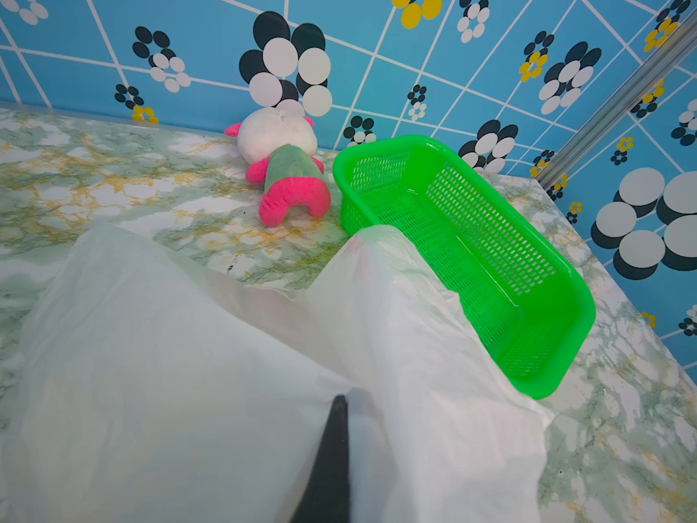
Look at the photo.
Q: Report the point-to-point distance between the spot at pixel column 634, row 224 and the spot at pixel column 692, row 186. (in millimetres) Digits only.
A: 110
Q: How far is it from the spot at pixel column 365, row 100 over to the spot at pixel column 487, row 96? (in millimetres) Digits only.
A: 260
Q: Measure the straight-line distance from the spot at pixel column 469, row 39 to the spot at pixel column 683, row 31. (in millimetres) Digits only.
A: 435
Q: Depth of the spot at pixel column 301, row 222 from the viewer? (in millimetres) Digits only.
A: 446
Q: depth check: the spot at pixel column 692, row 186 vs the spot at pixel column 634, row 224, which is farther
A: spot at pixel column 634, row 224
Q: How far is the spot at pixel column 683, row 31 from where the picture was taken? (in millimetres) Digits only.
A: 533
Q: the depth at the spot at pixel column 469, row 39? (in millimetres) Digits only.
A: 489
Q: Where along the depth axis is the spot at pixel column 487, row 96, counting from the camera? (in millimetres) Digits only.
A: 586
